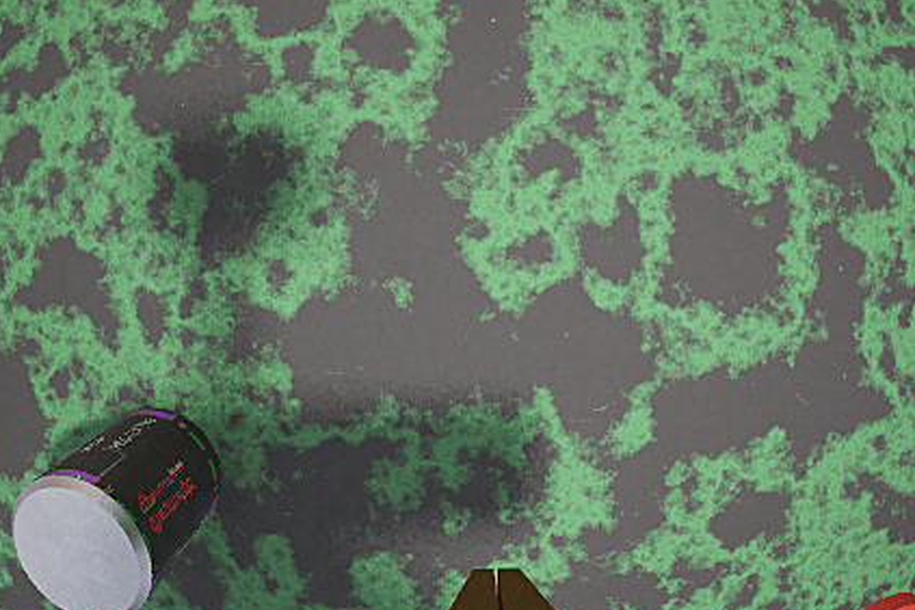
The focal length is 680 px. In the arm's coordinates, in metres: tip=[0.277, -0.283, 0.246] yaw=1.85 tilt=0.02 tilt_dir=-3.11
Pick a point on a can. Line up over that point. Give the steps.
Can: pixel (117, 513)
Where the gripper would land: (472, 389)
Gap right in the image ≈ -0.149 m
Gap up in the image ≈ -0.023 m
Image right, in the arm's axes = (cos(yaw), sin(yaw)) = (cos(1.85), sin(1.85)) = (-0.276, 0.961)
Image up, in the arm's axes = (-sin(yaw), cos(yaw)) = (-0.961, -0.276)
Move = gap right × image right + gap up × image up = -0.149 × (-0.276, 0.961) + (-0.023) × (-0.961, -0.276) = (0.063, -0.137) m
New position = tip + move = (0.277, -0.283) + (0.063, -0.137) = (0.340, -0.420) m
Length of the move = √(0.063² + (-0.137)²) = 0.151 m
Already lined up (within 0.02 m)? 0.151 ≥ 0.02, so no
